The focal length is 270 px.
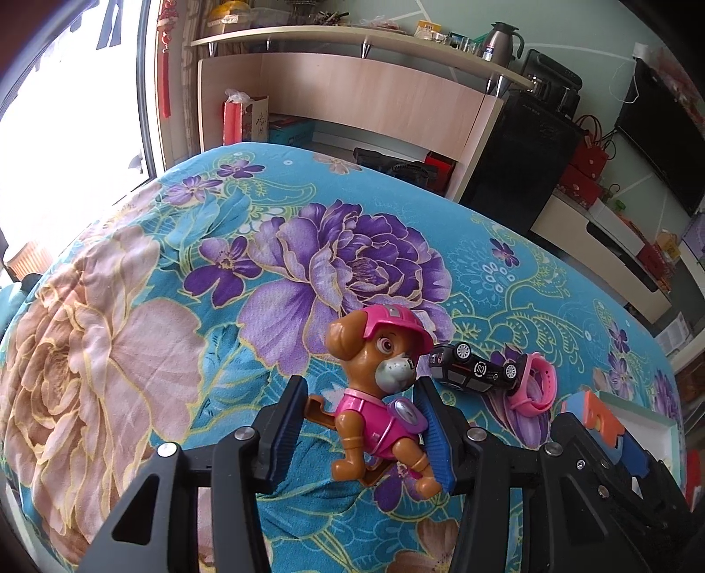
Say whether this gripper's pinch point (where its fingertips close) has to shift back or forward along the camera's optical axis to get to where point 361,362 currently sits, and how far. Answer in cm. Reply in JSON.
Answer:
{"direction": "back", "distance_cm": 2.9}

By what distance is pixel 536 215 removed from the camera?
1002 millimetres

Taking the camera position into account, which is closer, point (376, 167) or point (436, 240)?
point (436, 240)

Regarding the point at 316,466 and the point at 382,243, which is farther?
the point at 382,243

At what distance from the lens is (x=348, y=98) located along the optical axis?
1.05 m

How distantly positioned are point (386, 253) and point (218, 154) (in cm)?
32.6

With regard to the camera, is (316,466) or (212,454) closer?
(212,454)

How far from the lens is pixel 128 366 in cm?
13.7

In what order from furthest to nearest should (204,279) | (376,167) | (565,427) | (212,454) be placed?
(376,167)
(204,279)
(565,427)
(212,454)

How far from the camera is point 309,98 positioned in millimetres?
1095

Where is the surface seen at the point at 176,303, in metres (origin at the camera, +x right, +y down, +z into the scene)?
(-0.141, -0.006, 0.177)

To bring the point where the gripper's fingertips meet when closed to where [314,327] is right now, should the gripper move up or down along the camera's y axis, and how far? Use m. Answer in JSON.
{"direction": "up", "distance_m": 0.023}

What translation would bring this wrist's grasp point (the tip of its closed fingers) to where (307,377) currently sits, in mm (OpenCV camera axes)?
(-32, 8, 39)

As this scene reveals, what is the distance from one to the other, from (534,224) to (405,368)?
4.408 feet

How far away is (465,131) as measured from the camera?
1.00m

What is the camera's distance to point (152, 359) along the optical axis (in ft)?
0.48

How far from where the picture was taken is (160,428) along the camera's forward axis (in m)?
0.12

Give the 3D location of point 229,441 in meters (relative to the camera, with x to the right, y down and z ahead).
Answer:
(-0.038, 0.039, 0.068)

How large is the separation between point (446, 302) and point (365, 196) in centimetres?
16.9

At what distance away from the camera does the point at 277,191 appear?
0.29m

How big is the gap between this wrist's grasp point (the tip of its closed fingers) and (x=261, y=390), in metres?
0.07

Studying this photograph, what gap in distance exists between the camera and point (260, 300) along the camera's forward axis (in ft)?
0.65

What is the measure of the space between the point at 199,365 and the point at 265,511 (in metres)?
0.10

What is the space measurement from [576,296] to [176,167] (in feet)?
2.02

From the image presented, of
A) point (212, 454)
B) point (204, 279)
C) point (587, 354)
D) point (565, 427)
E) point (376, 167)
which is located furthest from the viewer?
point (376, 167)

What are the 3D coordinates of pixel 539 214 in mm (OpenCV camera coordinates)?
(858, -454, 1010)
